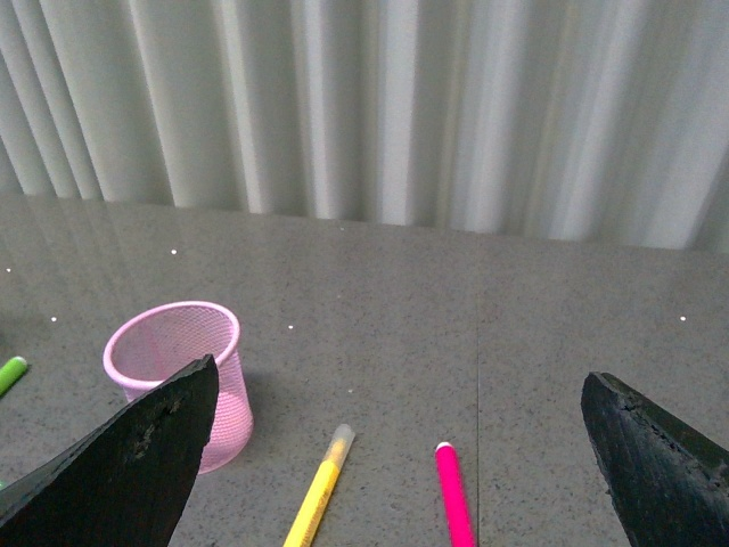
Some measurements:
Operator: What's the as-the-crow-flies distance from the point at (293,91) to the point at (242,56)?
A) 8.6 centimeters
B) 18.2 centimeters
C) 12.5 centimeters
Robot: A)
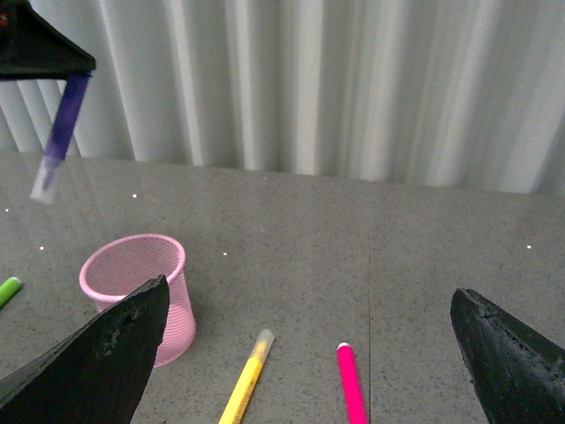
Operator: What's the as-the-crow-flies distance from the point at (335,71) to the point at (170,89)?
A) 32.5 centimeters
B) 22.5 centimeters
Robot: A)
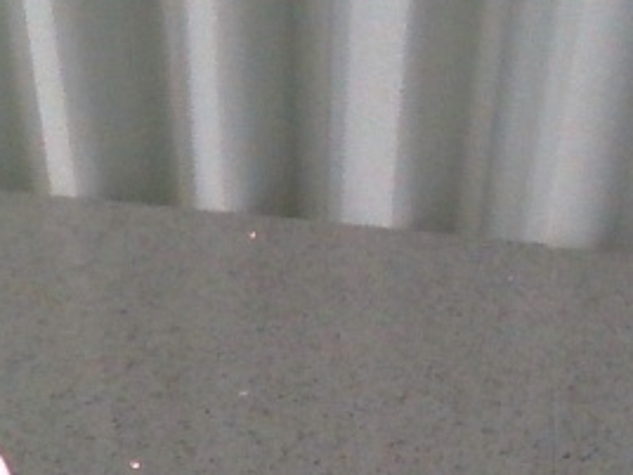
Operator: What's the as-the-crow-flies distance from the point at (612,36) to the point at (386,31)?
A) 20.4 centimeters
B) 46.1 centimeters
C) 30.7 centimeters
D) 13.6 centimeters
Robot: D)
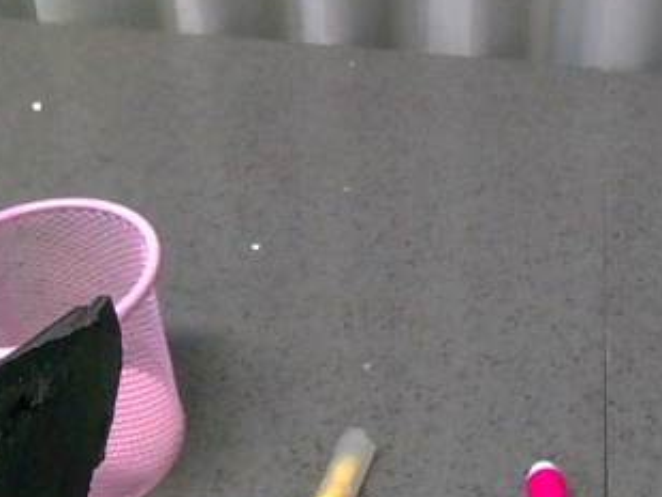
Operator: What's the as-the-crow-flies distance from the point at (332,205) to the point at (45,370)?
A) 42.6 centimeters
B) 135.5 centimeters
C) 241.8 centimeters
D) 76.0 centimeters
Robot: A)
